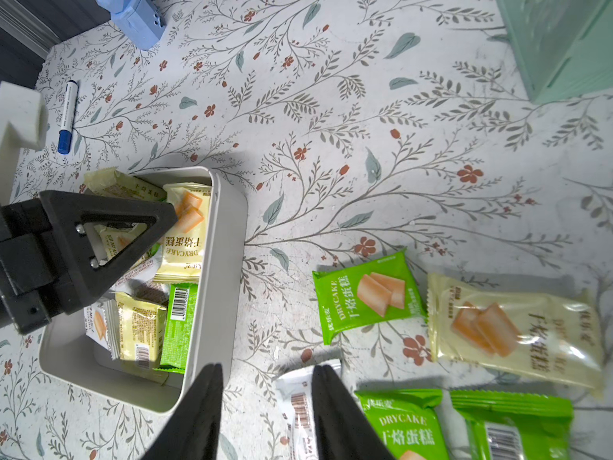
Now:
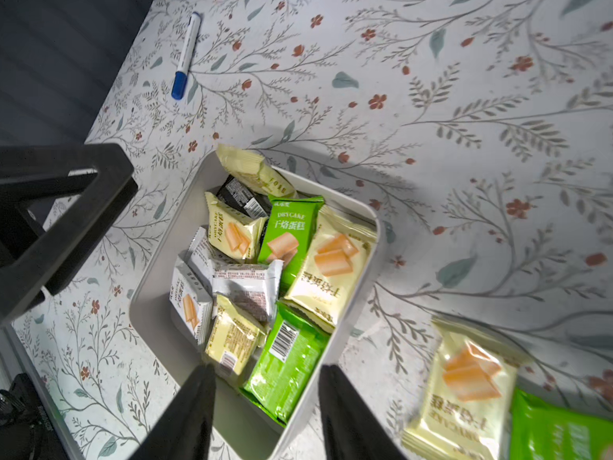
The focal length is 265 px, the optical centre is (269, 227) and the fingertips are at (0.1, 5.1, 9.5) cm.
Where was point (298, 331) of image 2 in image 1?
[188, 289]
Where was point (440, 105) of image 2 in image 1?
[247, 101]
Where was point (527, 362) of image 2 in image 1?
[322, 253]
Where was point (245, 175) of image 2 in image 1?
[111, 189]
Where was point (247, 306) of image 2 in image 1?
[148, 296]
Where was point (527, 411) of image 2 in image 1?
[317, 282]
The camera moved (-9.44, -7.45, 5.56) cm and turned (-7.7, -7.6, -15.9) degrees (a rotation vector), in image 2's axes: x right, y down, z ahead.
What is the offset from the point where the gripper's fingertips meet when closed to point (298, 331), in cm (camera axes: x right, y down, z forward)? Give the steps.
In image 1: (188, 289)
Lens distortion: small
With the camera's turn undone = (188, 289) rotated by (7.7, 7.6, 15.9) degrees = (218, 233)
Parallax in y = 233 - 331 = -98 px
Pixels from centre = 233 - 227 = 6 px
Depth = (focal length · move down - pixels from centre · move ahead) / parallax = (265 · (-7.45) - 6 · 5.56) / (-98) = (-1974.25 - 33.36) / (-98) = -2007.61 / (-98) = 20.5 cm
Right of the camera ≈ 2.2 cm
Down from the camera ≈ 7.5 cm
Offset = (right, down, depth) - fingertips = (2.2, 7.5, 20.5) - (0.1, 5.1, 9.5) = (2.1, 2.4, 11.0) cm
Between the fingers? no
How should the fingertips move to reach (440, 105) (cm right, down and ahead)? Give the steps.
In image 1: (247, 101)
Lens distortion: small
With the camera's turn undone = (247, 101) rotated by (7.7, 7.6, 15.9) degrees = (325, 57)
Parallax in x = 325 - 440 = -115 px
Pixels from centre = 325 - 269 = 56 px
Depth = (focal length · move right - pixels from centre · move ahead) / parallax = (265 · (-9.44) - 56 · 5.56) / (-115) = (-2501.6 - 311.36) / (-115) = -2812.96 / (-115) = 24.5 cm
Right of the camera ≈ 15.9 cm
Down from the camera ≈ -10.5 cm
Offset = (right, down, depth) - fingertips = (15.9, -10.5, 24.5) - (0.1, 5.1, 9.5) = (15.8, -15.6, 15.0) cm
Between the fingers? no
